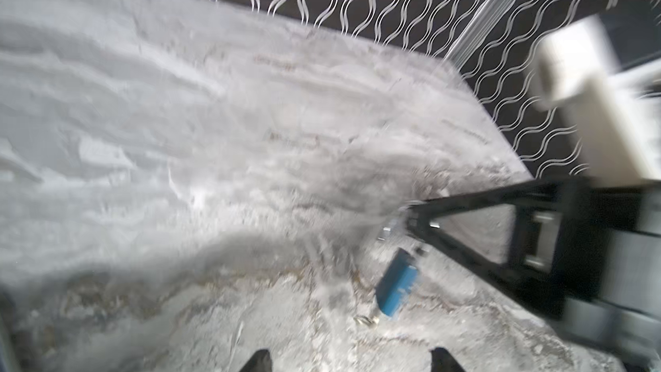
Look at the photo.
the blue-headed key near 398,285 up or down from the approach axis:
down
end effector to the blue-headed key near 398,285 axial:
71 millimeters
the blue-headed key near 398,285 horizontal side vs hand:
right
